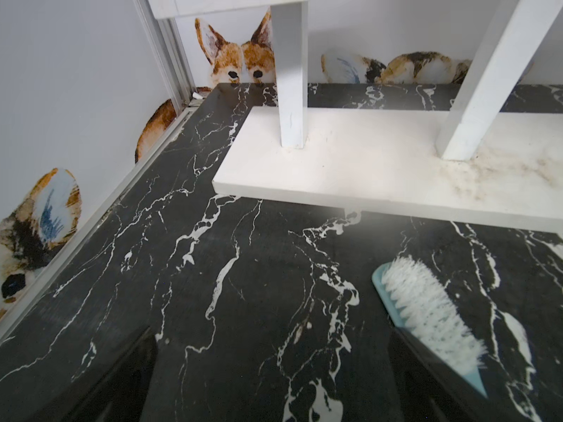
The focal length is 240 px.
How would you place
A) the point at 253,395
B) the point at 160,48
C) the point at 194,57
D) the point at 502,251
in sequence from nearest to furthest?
the point at 253,395
the point at 502,251
the point at 160,48
the point at 194,57

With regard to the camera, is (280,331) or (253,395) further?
(280,331)

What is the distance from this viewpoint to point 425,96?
0.338 meters

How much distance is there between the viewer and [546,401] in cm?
13.0

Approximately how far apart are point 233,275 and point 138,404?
109 mm

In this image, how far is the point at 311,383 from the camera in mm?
141

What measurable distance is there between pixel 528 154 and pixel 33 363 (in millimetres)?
429

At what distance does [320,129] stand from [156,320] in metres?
0.238

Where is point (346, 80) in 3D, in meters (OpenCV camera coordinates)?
(0.108, -0.205, 0.394)

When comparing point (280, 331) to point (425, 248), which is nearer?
point (280, 331)

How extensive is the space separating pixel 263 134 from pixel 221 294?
17.9cm

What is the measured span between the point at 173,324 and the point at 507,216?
26.1 centimetres

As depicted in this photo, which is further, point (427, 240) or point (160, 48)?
point (160, 48)

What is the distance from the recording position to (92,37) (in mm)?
275

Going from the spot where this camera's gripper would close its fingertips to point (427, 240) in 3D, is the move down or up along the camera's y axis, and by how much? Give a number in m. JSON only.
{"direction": "up", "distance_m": 0.027}

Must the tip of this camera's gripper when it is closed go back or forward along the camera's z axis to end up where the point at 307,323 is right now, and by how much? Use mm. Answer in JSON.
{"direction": "forward", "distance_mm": 65}

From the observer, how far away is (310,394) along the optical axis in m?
0.138

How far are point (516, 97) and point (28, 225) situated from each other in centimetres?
59.1

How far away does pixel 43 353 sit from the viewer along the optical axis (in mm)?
161

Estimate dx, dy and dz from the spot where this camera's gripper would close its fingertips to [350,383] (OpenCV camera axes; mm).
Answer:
(43, 45, 43)

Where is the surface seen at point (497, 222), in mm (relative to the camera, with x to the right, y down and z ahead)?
(170, 8, 191)

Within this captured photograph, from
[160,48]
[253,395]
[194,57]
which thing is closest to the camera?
[253,395]

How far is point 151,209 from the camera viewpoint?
240 mm

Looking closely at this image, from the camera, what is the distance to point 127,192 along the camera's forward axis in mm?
261

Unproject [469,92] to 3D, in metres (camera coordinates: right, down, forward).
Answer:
(0.152, -0.090, 0.194)

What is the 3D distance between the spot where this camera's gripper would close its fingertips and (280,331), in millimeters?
68

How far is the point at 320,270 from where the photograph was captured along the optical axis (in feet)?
0.605
